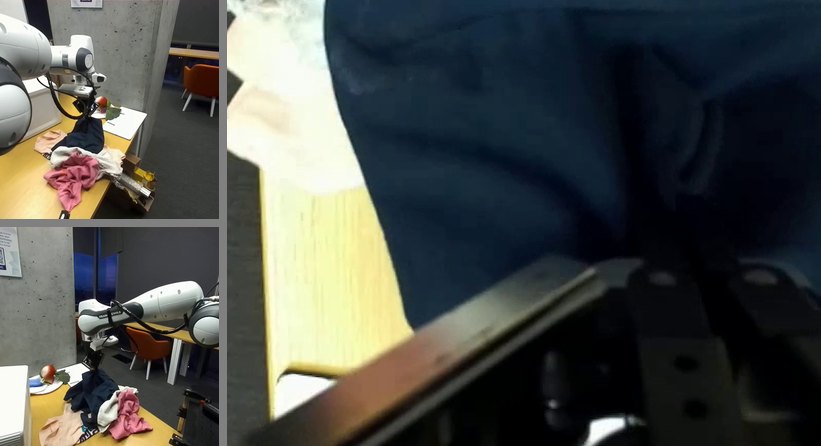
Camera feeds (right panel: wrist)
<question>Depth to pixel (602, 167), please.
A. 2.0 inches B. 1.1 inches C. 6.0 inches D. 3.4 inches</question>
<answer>C. 6.0 inches</answer>
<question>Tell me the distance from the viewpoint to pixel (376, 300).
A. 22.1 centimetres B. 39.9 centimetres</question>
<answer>B. 39.9 centimetres</answer>
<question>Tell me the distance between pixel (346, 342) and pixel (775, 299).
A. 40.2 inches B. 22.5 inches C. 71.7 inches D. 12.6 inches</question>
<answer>D. 12.6 inches</answer>
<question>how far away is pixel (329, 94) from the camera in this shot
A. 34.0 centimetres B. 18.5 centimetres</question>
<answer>A. 34.0 centimetres</answer>
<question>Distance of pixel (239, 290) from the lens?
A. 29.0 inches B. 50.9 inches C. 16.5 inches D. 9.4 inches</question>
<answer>B. 50.9 inches</answer>
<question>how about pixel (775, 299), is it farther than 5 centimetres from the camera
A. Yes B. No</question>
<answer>A. Yes</answer>
